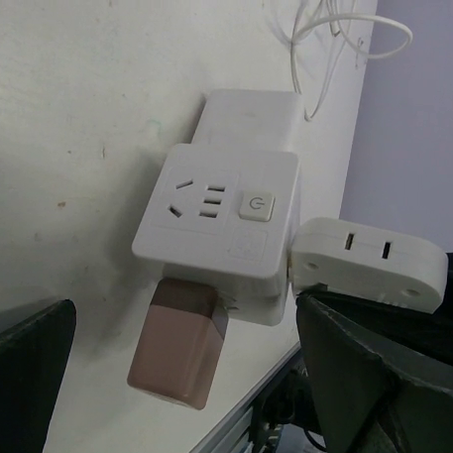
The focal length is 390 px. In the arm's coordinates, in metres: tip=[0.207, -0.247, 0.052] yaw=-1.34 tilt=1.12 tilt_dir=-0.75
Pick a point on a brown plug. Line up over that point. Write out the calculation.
Brown plug: pixel (178, 347)
Spot straight below the gripper: (180, 303)
Error right in the picture: about -0.008 m
Error up in the picture: about -0.015 m
Picture right, in the arm's axes = (cos(yaw), sin(yaw)) = (cos(-1.34), sin(-1.34)) = (0.229, -0.973)
Picture up, in the arm's axes = (-sin(yaw), cos(yaw)) = (0.973, 0.229)
Move = error right * picture right + error up * picture up = -0.008 * (0.229, -0.973) + (-0.015) * (0.973, 0.229) = (-0.016, 0.004) m
New position = tip + move = (0.207, -0.247) + (-0.016, 0.004) = (0.191, -0.243) m
Length of the move = sqrt((-0.016)^2 + 0.004^2) = 0.016 m
Lined up already (within 0.02 m)? 0.016 < 0.02, so yes
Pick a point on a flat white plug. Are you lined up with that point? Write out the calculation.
Flat white plug: pixel (370, 260)
Spot straight below the gripper: (180, 303)
Error right in the picture: about 0.027 m
Error up in the picture: about 0.021 m
Picture right, in the arm's axes = (cos(yaw), sin(yaw)) = (cos(-1.34), sin(-1.34)) = (0.229, -0.973)
Picture up, in the arm's axes = (-sin(yaw), cos(yaw)) = (0.973, 0.229)
Move = error right * picture right + error up * picture up = 0.027 * (0.229, -0.973) + 0.021 * (0.973, 0.229) = (0.027, -0.021) m
New position = tip + move = (0.207, -0.247) + (0.027, -0.021) = (0.234, -0.268) m
Length of the move = sqrt(0.027^2 + (-0.021)^2) = 0.034 m
Lined up (within 0.02 m)? 0.034 >= 0.02, so no
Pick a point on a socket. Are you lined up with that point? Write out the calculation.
Socket: pixel (216, 212)
Spot straight below the gripper: (180, 303)
Error right in the picture: about 0.019 m
Error up in the picture: about 0.033 m
Picture right, in the arm's axes = (cos(yaw), sin(yaw)) = (cos(-1.34), sin(-1.34)) = (0.229, -0.973)
Picture up, in the arm's axes = (-sin(yaw), cos(yaw)) = (0.973, 0.229)
Move = error right * picture right + error up * picture up = 0.019 * (0.229, -0.973) + 0.033 * (0.973, 0.229) = (0.036, -0.011) m
New position = tip + move = (0.207, -0.247) + (0.036, -0.011) = (0.243, -0.258) m
Length of the move = sqrt(0.036^2 + (-0.011)^2) = 0.038 m
Lined up (within 0.02 m)? 0.038 >= 0.02, so no
